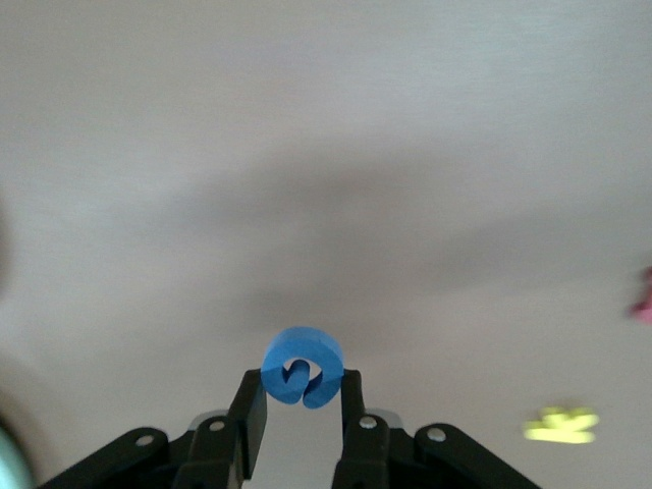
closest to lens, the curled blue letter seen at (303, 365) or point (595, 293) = curled blue letter seen at (303, 365)
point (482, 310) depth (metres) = 0.234
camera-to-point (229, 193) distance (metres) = 0.238
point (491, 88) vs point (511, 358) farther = point (511, 358)
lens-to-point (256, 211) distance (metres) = 0.239
